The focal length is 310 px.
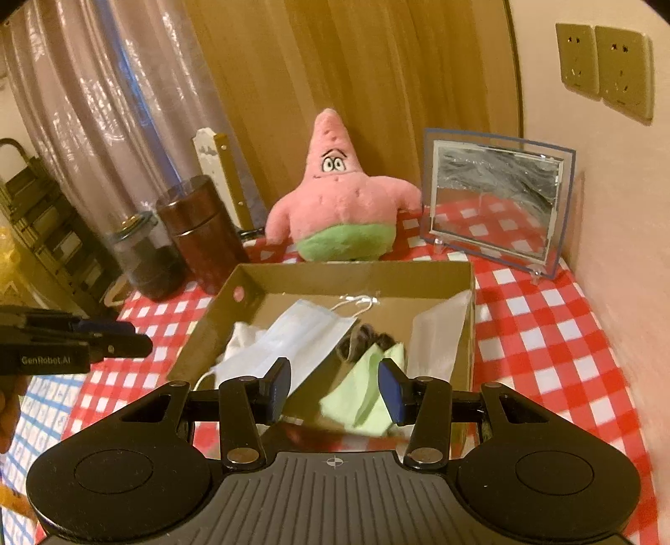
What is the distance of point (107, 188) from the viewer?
1.46m

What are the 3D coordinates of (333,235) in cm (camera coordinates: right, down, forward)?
(-0.1, -7.6, 42.8)

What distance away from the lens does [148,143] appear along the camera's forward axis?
4.144 feet

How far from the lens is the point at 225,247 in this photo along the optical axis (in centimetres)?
50.6

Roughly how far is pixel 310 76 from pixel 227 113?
158 mm

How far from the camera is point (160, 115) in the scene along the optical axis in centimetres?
119.6

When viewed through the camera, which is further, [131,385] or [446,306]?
[131,385]

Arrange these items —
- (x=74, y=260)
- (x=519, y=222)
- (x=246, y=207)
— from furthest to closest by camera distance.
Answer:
(x=74, y=260) → (x=246, y=207) → (x=519, y=222)

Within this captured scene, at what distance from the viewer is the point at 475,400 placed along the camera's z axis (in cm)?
8.2

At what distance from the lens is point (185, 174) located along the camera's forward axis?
1436 millimetres

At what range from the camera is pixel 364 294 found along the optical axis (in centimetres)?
42.9

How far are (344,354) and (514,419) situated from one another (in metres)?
0.28

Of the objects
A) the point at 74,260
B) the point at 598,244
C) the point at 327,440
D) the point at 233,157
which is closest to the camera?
the point at 327,440

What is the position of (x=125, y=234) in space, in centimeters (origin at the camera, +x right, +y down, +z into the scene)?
(-39.2, -10.5, 48.6)

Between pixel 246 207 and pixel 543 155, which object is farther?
pixel 246 207

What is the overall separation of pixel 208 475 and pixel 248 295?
448 millimetres

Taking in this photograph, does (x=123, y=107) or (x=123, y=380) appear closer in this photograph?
(x=123, y=380)

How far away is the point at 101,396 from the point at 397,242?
23.22 inches

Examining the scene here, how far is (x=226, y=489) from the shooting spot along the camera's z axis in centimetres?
4.5

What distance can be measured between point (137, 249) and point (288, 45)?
0.45 m

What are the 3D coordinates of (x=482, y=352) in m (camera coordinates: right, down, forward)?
(0.168, 0.071, 0.323)

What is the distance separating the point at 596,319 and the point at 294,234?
446 mm

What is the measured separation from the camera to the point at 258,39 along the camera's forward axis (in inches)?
14.45
